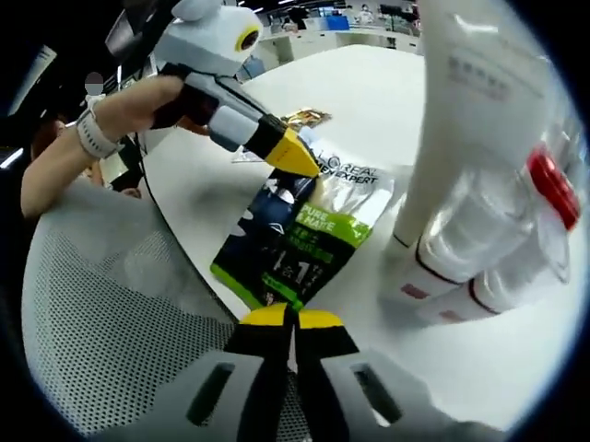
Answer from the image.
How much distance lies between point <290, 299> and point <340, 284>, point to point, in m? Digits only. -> 0.040
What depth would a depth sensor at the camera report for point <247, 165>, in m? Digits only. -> 0.241
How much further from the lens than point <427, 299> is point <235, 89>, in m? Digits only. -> 0.062
